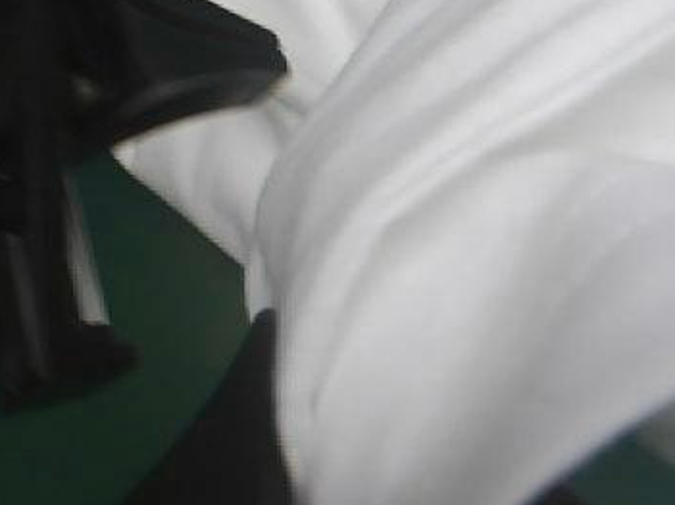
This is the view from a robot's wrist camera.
[request] How far is the spot at pixel (x=212, y=360) from where the picture was taken in cm? Digits only.
[reply] 35.8
[request] What is the distance between the camera and the spot at pixel (x=443, y=448) in cm? Digits only.
[reply] 8.8
[request] What is the depth value of the spot at pixel (x=160, y=235) in cm? Digits only.
[reply] 37.4
[request] I'd like the distance from the camera to the spot at pixel (x=293, y=415). In cm, please. Digits only.
[reply] 9.4
[request] the camera and the spot at pixel (x=158, y=310) less than 90 cm apart? (Y/N)
[reply] Y
[request] Please report the distance between the lens and the spot at pixel (x=141, y=492). In cm, please. Digits only.
[reply] 8.3
[request] If I drew a straight line from the spot at pixel (x=160, y=235) to the spot at pixel (x=229, y=438), how long would it be in cm? Digits only.
[reply] 29.1
[request] What's the range from the camera to the spot at pixel (x=229, y=438) in cm? Digits only.
[reply] 9.0
